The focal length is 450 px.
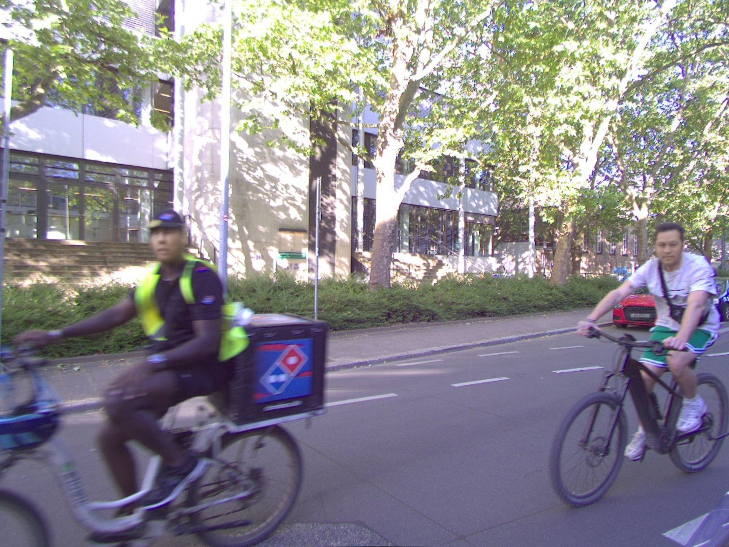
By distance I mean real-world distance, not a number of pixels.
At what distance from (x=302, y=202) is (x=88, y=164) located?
11.4 m

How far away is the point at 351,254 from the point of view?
2119 centimetres

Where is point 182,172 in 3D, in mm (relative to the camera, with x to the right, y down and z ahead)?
(-6546, -3529, 16544)

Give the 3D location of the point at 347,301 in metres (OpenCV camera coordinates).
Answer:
(-0.39, 0.62, 10.50)

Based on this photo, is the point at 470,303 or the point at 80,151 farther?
the point at 80,151

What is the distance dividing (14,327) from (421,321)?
803cm

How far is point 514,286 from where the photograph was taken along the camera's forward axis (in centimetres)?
1511

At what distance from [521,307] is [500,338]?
14.9 feet

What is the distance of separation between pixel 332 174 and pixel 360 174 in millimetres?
2457

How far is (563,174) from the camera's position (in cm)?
1524

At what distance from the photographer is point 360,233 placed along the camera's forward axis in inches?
846

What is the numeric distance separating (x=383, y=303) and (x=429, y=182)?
67.1 ft

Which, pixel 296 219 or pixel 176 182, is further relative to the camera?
pixel 296 219

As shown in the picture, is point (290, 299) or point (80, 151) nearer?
point (290, 299)

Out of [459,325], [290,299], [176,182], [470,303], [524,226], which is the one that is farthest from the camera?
[524,226]

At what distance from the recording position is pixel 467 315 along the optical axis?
41.6 ft

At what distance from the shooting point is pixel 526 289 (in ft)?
50.7

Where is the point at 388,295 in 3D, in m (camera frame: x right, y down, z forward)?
(0.61, 0.52, 11.11)

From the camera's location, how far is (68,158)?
703 inches

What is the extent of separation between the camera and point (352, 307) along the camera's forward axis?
10.4 m

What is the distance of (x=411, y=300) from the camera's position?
37.3ft

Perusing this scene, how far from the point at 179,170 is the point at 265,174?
3027mm

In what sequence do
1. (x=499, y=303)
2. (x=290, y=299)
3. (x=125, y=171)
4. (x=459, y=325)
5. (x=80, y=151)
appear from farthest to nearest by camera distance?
1. (x=125, y=171)
2. (x=80, y=151)
3. (x=499, y=303)
4. (x=459, y=325)
5. (x=290, y=299)
